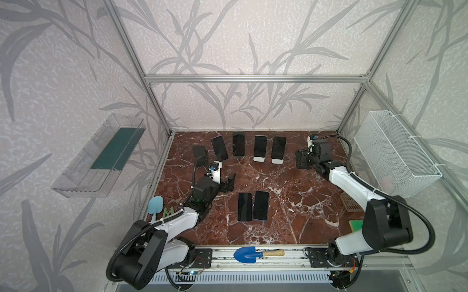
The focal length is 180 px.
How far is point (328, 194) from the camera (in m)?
0.954
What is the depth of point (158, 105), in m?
1.097
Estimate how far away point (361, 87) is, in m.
1.012
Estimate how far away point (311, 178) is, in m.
1.007
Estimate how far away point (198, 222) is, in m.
0.653
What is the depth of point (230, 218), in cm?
87.3
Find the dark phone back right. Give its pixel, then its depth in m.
(278, 155), 1.051 m
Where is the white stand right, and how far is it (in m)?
(274, 161), 1.075 m
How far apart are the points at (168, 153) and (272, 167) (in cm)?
65.5
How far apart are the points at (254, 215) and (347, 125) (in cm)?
87.1
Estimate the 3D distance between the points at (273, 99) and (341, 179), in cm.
67.3
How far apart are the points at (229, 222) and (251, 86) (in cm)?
74.0
